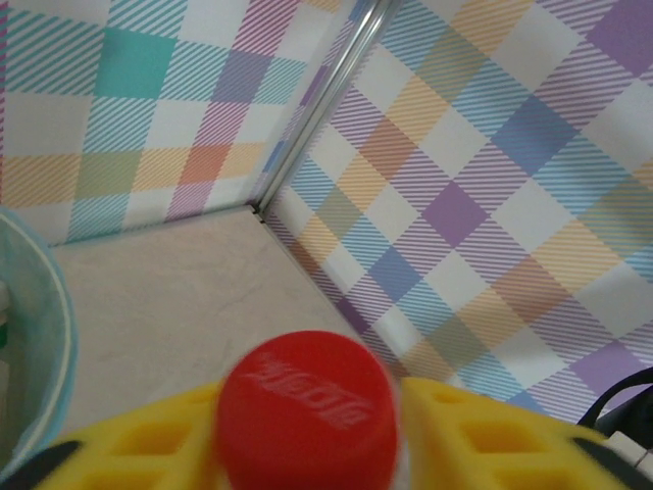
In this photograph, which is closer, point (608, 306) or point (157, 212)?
point (608, 306)

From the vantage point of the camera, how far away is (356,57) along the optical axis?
0.722 m

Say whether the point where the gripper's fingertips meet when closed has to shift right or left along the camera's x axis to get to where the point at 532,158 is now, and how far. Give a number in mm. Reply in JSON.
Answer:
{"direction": "right", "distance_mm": 325}

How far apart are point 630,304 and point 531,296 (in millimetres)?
132

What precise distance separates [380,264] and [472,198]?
0.231 m

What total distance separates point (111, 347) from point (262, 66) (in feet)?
1.555

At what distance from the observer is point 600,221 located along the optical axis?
1.901ft

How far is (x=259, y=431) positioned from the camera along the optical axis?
69 mm

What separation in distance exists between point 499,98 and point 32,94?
0.624 metres

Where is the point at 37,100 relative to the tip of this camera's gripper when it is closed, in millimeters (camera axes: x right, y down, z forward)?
(-315, -197, 346)

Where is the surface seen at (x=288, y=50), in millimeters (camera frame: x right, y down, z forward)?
(-52, -314, 640)

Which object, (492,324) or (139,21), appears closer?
(139,21)

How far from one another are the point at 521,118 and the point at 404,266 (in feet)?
1.086

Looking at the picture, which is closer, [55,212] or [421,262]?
[55,212]

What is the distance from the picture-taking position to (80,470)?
56 millimetres

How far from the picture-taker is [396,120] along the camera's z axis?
2.394 ft

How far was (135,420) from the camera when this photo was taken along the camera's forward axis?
0.069 m

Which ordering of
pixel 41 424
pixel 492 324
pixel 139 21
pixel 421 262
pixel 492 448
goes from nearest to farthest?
pixel 492 448 < pixel 41 424 < pixel 139 21 < pixel 492 324 < pixel 421 262

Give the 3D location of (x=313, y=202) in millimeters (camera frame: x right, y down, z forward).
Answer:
(-15, -96, 887)

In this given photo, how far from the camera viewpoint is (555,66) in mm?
566

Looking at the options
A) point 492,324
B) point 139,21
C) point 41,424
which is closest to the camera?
point 41,424

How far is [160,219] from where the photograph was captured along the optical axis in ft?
2.489

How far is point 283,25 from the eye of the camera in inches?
23.33

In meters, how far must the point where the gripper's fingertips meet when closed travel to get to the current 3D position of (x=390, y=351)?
0.801

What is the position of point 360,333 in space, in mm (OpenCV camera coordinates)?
(89, 194, 894)

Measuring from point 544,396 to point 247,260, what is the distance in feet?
1.932

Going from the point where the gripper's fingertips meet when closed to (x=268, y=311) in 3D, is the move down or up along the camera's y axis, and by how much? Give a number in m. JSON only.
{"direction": "down", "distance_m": 0.085}
